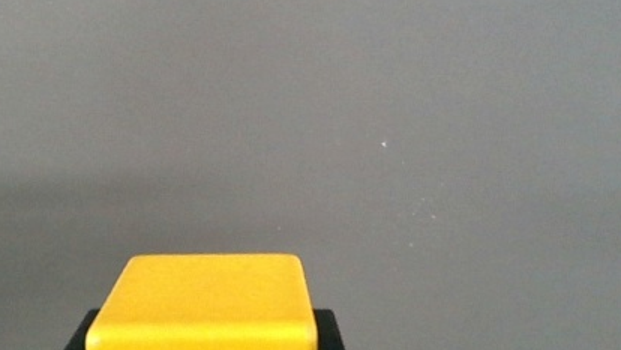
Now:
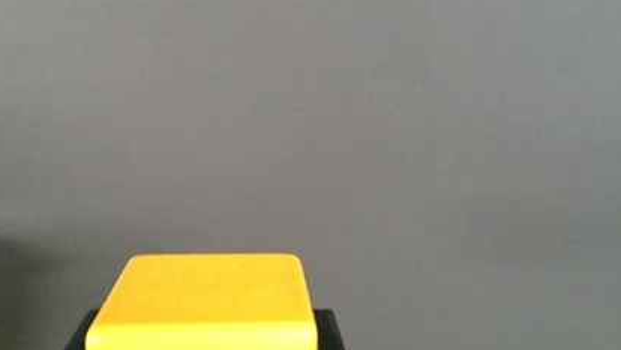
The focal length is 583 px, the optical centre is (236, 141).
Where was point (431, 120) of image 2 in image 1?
[163, 173]
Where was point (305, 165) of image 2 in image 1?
[45, 204]
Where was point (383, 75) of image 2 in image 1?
[117, 127]
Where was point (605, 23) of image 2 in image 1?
[330, 96]
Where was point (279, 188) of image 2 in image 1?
[22, 223]
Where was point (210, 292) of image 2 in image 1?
moved
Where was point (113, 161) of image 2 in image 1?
out of view
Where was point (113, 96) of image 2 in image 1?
out of view
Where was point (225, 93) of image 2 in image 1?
out of view
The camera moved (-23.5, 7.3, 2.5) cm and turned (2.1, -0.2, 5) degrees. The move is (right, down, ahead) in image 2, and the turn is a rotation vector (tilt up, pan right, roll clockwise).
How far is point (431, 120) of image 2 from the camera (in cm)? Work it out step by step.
Same point in image 1: (163, 173)
Lens distortion: small
With the camera's turn undone = (163, 173) rotated by (-2.1, 0.2, -5) degrees = (169, 201)
Shift in x = 169 - 431 = -262 px
Pixels from centre = 169 - 236 = -67 px
Depth = (focal length * move right - pixels from centre * move ahead) / shift = (583 * (-23.5) - (-67) * 2.5) / (-262) = (-13700.5 - (-167.5)) / (-262) = -13533 / (-262) = 51.7 cm
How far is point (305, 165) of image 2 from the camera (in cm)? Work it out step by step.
Same point in image 1: (45, 204)
Lens distortion: small
With the camera's turn undone = (45, 204) rotated by (-2.1, 0.2, -5) degrees = (53, 242)
Shift in x = 53 - 305 = -252 px
Pixels from centre = 53 - 236 = -183 px
Depth = (focal length * move right - pixels from centre * move ahead) / shift = (583 * (-23.5) - (-183) * 2.5) / (-252) = (-13700.5 - (-457.5)) / (-252) = -13243 / (-252) = 52.6 cm
